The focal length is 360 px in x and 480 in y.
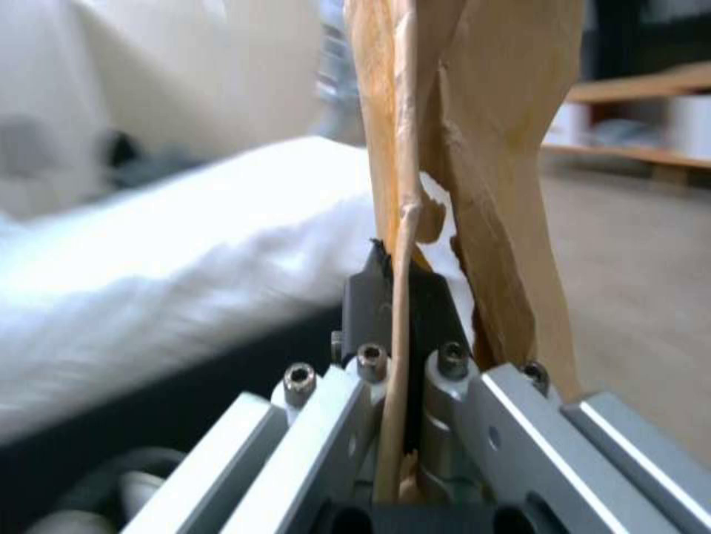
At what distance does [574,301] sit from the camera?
50.22 inches

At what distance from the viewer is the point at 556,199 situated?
2084 mm

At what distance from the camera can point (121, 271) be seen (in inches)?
25.21

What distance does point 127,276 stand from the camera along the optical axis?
63.4 centimetres
